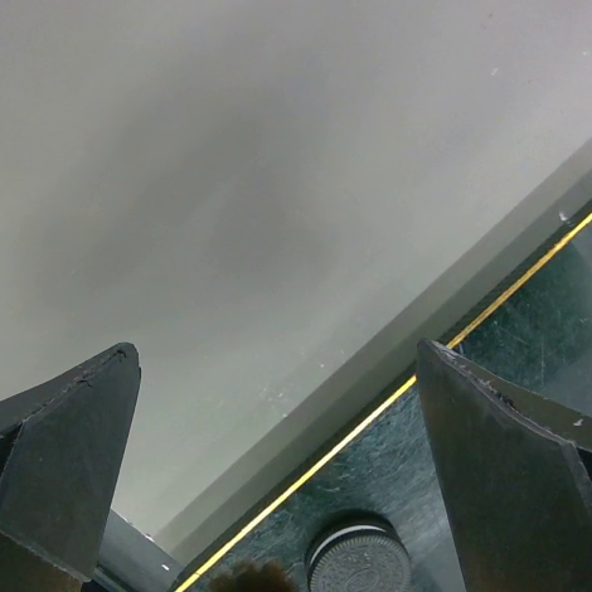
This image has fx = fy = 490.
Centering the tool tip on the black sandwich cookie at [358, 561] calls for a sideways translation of 3.6 centimetres to the right.
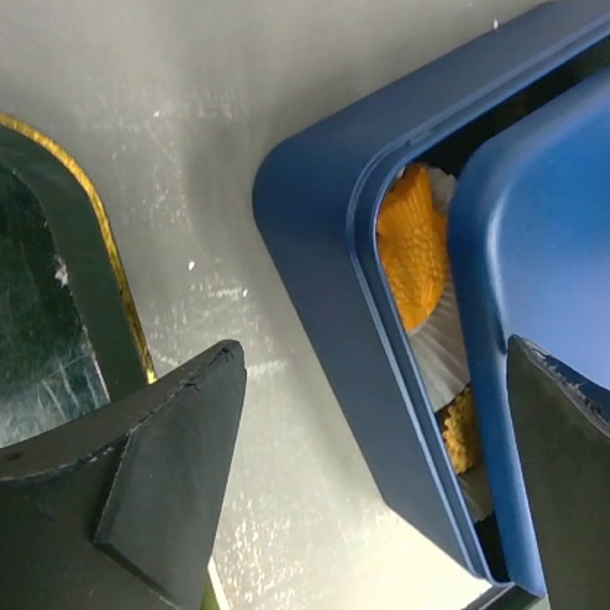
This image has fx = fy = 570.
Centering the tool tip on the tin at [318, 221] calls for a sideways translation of 1.5 centimetres to the left.
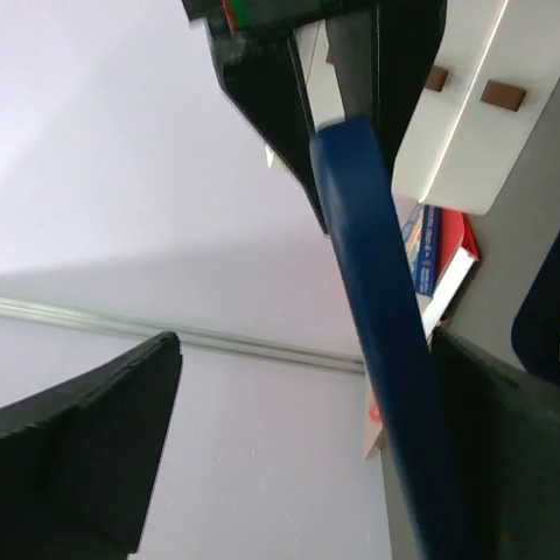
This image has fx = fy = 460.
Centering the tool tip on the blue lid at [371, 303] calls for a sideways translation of 1.3 centimetres to the right.
